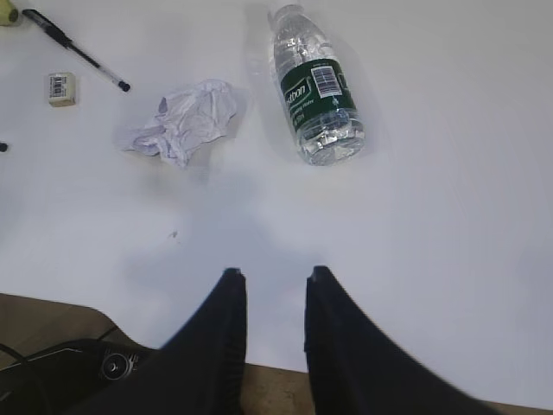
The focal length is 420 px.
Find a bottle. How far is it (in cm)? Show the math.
Location: (321, 110)
Opposite edges: (283, 92), (342, 72)
Apparent size = sqrt((342 - 283)^2 + (92 - 72)^2) = 62 px
Real size: about 5.8 cm
Distance from the camera = focal length * real size / apparent size = 420 * 5.8 / 62 = 39.3 cm
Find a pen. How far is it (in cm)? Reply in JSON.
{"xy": [50, 29], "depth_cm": 44.8}
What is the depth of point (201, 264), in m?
0.384
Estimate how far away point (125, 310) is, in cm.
37.0
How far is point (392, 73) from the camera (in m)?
0.456
